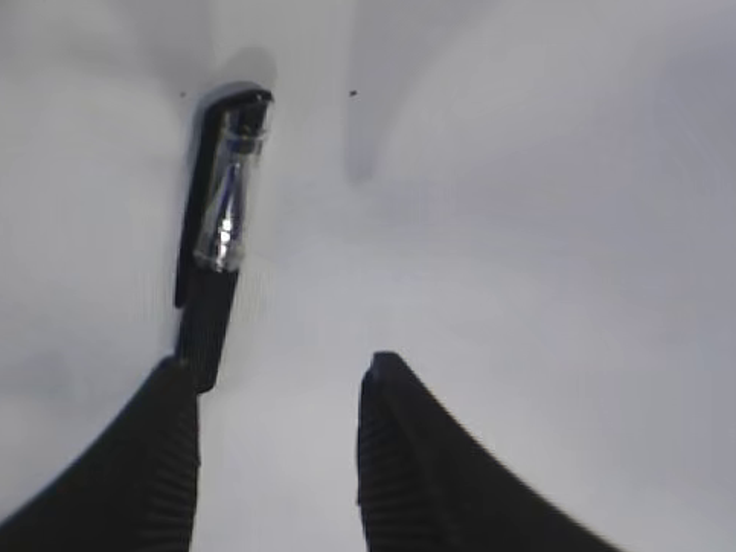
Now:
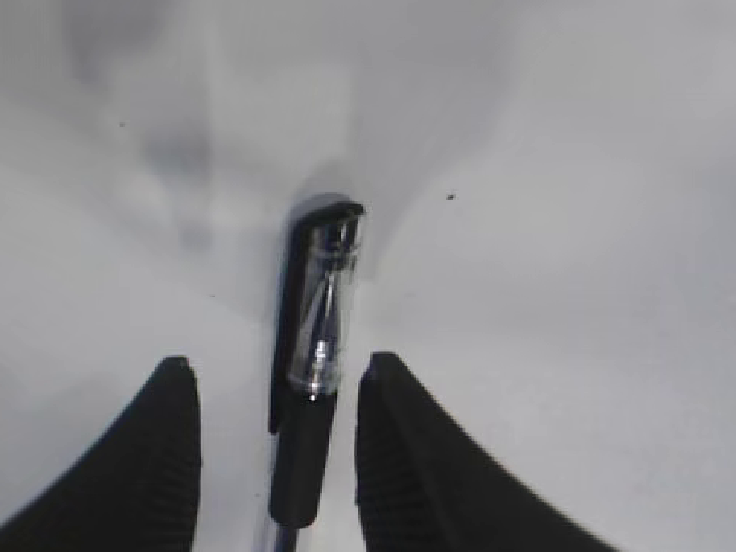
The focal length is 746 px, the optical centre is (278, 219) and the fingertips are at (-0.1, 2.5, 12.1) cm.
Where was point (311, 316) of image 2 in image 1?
[218, 196]
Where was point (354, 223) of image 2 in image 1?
[262, 109]
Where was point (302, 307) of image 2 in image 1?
[210, 186]
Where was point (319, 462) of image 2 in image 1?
[219, 333]
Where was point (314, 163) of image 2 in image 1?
[236, 50]
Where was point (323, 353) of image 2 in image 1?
[228, 231]
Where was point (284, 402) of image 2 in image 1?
[189, 278]
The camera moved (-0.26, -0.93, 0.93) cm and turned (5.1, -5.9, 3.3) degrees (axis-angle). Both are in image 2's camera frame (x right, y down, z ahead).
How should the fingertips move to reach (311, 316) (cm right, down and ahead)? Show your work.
In image 1: (218, 196)
Lens distortion: small
Without the rotation = (218, 196) rotated by (-5.1, 5.9, -3.3) degrees = (296, 264)
Parallax in y = 264 − 316 = -52 px
Pixels from centre = 264 − 219 = 45 px
Depth = (focal length × move down − pixels from centre × move ahead) ÷ parallax = (746 × (-0.93) − 45 × 0.93) ÷ (-52) = (-693.78 − 41.85) ÷ (-52) = -735.63 ÷ (-52) = 14.1 cm
Right of the camera = (x − centre x) × depth ÷ focal length = (311 − 278) × 14.1 ÷ 746 = 0.6 cm
Down from the camera = (y − centre y) × depth ÷ focal length = (316 − 219) × 14.1 ÷ 746 = 1.8 cm
Offset = (right, down, depth) − fingertips = (0.6, 1.8, 14.1) − (-0.1, 2.5, 12.1) = (0.7, -0.7, 2.0) cm
Would the fingertips close on that exact spot? no
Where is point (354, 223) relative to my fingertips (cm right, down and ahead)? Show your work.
In image 1: (262, 109)
Lens distortion: small
Without the rotation = (262, 109) rotated by (-5.1, 5.9, -3.3) degrees = (334, 175)
Parallax in y = 175 − 223 = -48 px
Pixels from centre = 175 − 219 = -44 px
Depth = (focal length × move down − pixels from centre × move ahead) ÷ parallax = (746 × (-0.93) − (-44) × 0.93) ÷ (-48) = (-693.78 − (-40.92)) ÷ (-48) = -652.86 ÷ (-48) = 13.6 cm
Right of the camera = (x − centre x) × depth ÷ focal length = (354 − 278) × 13.6 ÷ 746 = 1.4 cm
Down from the camera = (y − centre y) × depth ÷ focal length = (223 − 219) × 13.6 ÷ 746 = 0.1 cm
Offset = (right, down, depth) − fingertips = (1.4, 0.1, 13.6) − (-0.1, 2.5, 12.1) = (1.5, -2.4, 1.5) cm
Would the fingertips close on that exact spot? no
